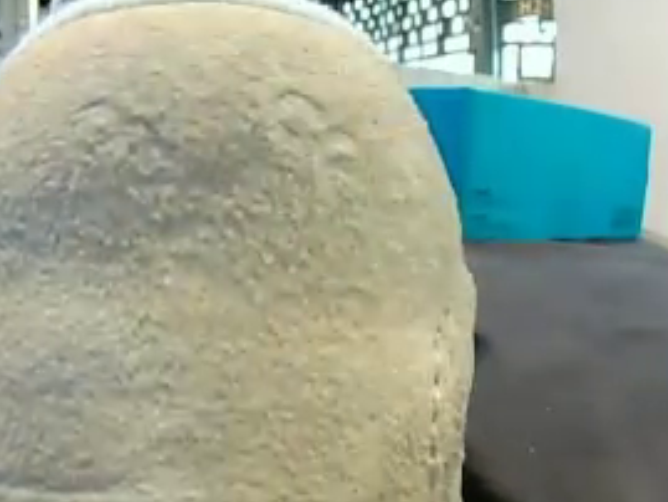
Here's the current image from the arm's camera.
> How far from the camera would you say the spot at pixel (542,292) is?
It's 35.1 centimeters away.
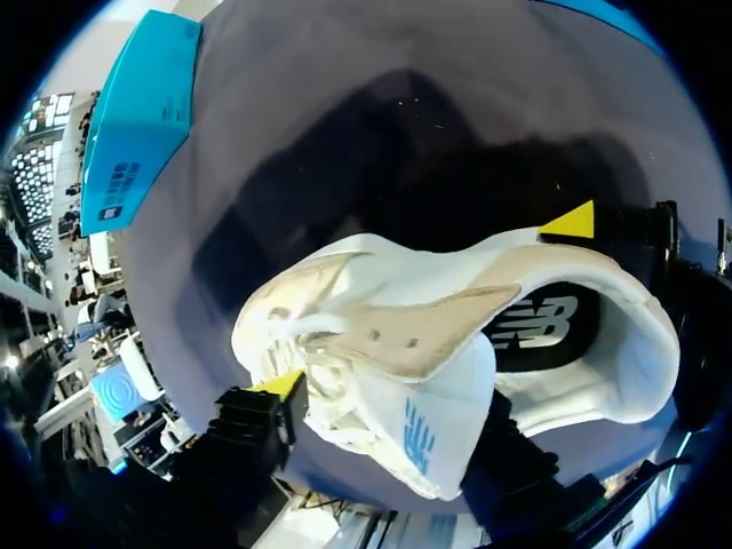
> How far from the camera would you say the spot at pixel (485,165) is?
It's 13.1 centimeters away.
